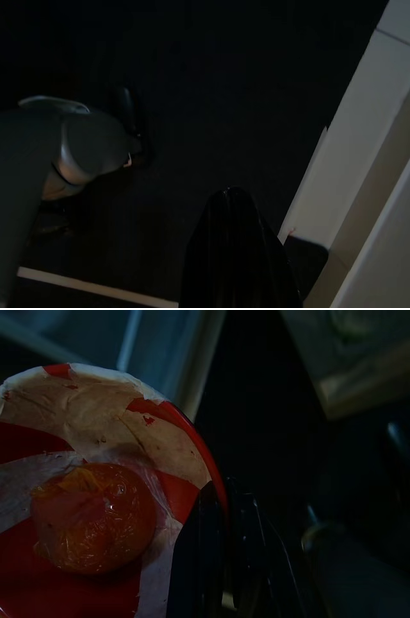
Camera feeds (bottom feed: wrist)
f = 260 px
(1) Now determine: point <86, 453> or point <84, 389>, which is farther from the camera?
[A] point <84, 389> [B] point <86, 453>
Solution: B
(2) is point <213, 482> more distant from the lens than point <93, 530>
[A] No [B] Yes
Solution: A
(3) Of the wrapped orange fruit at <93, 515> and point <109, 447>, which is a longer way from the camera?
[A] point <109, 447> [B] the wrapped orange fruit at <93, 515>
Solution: A
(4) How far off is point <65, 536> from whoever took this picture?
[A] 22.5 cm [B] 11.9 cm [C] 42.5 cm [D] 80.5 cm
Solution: B
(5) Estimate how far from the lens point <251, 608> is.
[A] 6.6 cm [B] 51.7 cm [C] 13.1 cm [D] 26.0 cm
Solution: A
